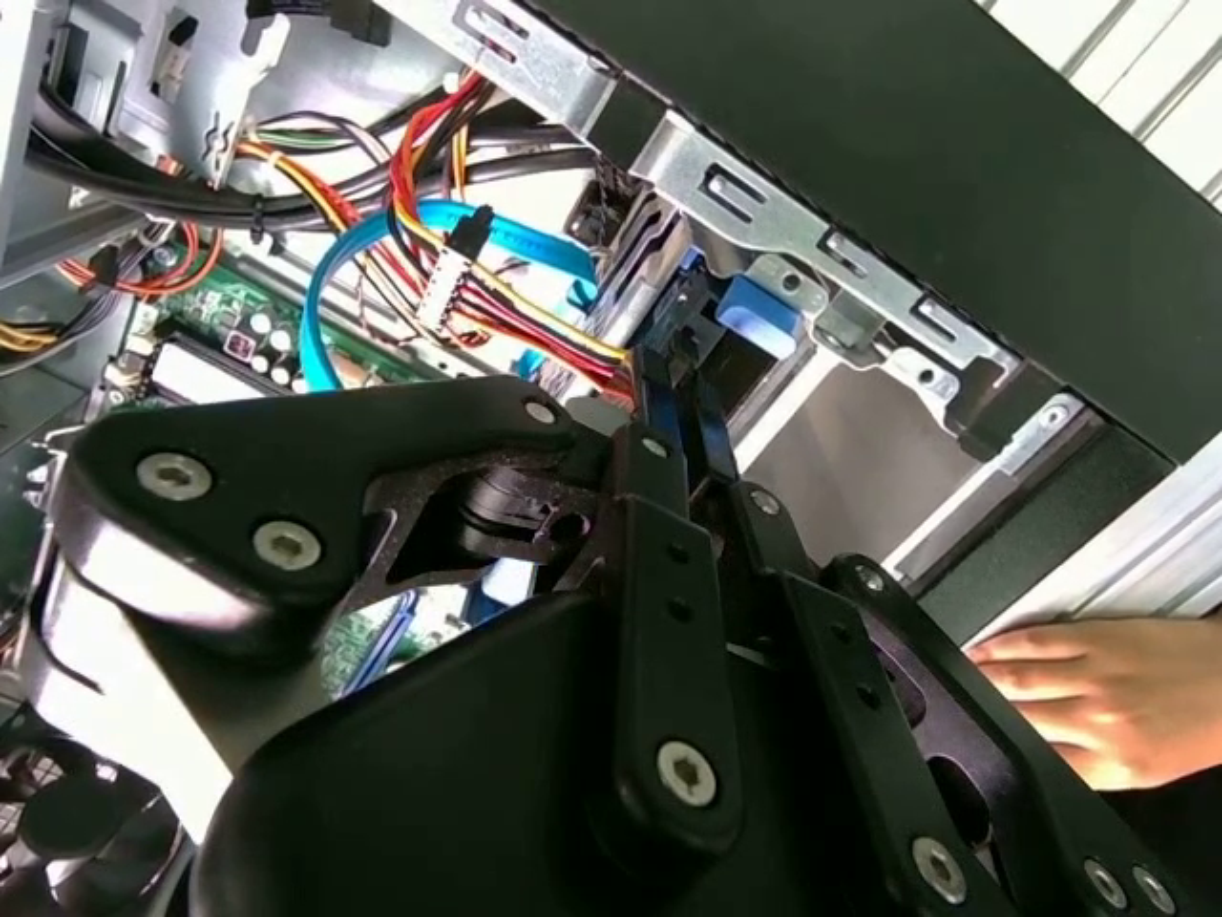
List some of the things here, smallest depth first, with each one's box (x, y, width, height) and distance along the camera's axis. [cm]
1. white cable connector: [418, 248, 54, 84], 14.3 cm
2. blue flat cable: [300, 201, 296, 191], 19.2 cm
3. black cable: [27, 86, 408, 143], 19.3 cm
4. black cable: [468, 122, 111, 27], 21.7 cm
5. black cable: [27, 136, 569, 95], 24.0 cm
6. green circuit board: [147, 266, 275, 118], 30.9 cm
7. black cooling fan: [0, 713, 179, 204], 32.1 cm
8. blue flat cable: [344, 590, 74, 105], 38.8 cm
9. green circuit board: [321, 606, 70, 91], 39.9 cm

